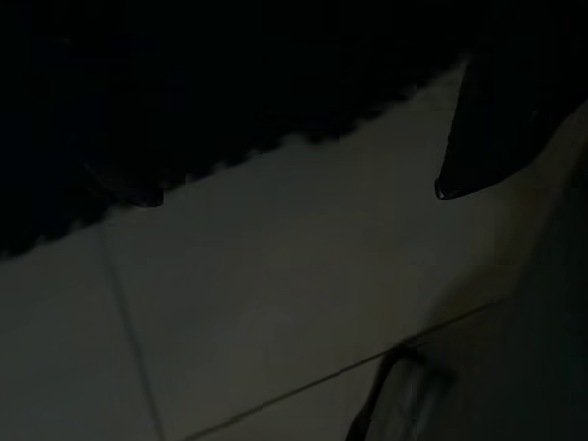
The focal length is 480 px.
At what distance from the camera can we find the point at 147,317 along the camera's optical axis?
0.565 metres

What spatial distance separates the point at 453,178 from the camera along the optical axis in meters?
0.107

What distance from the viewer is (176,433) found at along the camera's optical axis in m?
0.495

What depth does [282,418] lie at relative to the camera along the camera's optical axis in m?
0.500

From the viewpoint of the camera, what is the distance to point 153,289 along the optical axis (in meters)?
0.585

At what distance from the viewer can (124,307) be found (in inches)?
22.52

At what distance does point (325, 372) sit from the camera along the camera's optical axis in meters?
0.523

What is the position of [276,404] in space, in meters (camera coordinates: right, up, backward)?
(-0.019, -0.201, -0.508)

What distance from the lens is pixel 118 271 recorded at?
23.55 inches

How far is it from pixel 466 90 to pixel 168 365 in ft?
1.678

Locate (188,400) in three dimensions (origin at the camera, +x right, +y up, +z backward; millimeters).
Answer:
(-118, -202, -512)

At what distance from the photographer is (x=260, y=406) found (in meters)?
0.509

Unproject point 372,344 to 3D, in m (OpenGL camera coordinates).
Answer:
(0.089, -0.140, -0.535)
